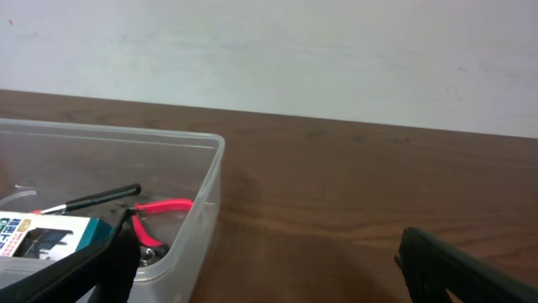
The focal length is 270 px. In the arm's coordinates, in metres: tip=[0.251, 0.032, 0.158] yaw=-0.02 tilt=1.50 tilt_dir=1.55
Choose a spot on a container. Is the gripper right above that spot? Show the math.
Container: pixel (65, 161)
Going straight down, the gripper lands: below the picture
Offset right in the picture ≈ -0.264 m
Offset up in the picture ≈ 0.233 m
Picture right, in the arm's axes = (cos(yaw), sin(yaw)) = (cos(-0.02), sin(-0.02)) = (1.000, -0.020)
Picture up, in the arm's axes = (-sin(yaw), cos(yaw)) = (0.020, 1.000)
Move = offset right · picture right + offset up · picture up = -0.264 · (1.000, -0.020) + 0.233 · (0.020, 1.000) = (-0.259, 0.238) m
Target = tip + move = (0.251, 0.032) + (-0.259, 0.238) = (-0.008, 0.270) m
Length of the move = √((-0.259)² + 0.238²) = 0.352 m
Lined up (within 0.02 m)? 0.352 ≥ 0.02, so no
